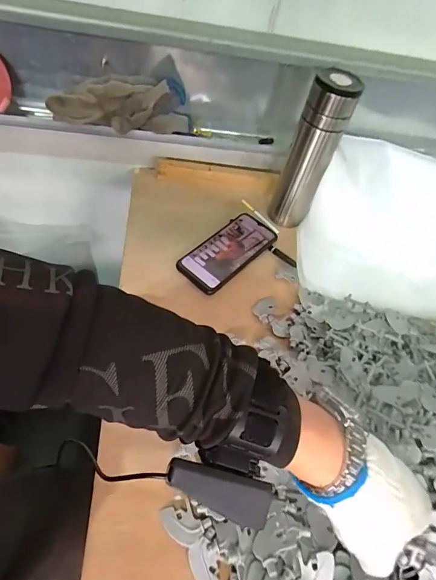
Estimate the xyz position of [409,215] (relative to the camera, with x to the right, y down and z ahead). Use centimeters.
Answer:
(32.1, -12.5, 59.6)

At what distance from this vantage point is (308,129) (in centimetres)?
52.5

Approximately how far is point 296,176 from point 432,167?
27.9 cm

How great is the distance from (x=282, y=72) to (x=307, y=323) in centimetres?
44.2

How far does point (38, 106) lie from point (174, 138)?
0.718 feet

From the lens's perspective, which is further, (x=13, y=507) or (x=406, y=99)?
(x=406, y=99)

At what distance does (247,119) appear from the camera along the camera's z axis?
2.046 ft

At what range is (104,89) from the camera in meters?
0.540

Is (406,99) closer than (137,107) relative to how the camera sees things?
No

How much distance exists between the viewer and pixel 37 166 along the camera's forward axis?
642 millimetres

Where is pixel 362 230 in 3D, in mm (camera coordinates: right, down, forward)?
(232, -96, 572)

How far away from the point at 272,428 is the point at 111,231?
0.663 m

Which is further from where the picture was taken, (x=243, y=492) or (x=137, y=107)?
(x=137, y=107)

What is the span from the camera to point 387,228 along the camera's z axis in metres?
0.581

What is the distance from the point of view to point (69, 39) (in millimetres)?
478

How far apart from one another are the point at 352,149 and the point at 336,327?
10.86 inches

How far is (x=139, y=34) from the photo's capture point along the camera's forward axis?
0.465 m

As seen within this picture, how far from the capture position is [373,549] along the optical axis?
27.3cm

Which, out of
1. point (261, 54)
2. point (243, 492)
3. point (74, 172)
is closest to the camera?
point (243, 492)

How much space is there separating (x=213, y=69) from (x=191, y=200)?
1.683 ft

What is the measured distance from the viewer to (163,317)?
0.239m

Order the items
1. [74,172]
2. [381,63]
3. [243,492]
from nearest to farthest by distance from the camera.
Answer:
[243,492] → [381,63] → [74,172]

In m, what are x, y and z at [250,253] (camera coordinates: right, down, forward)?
(0.051, -0.058, 0.559)
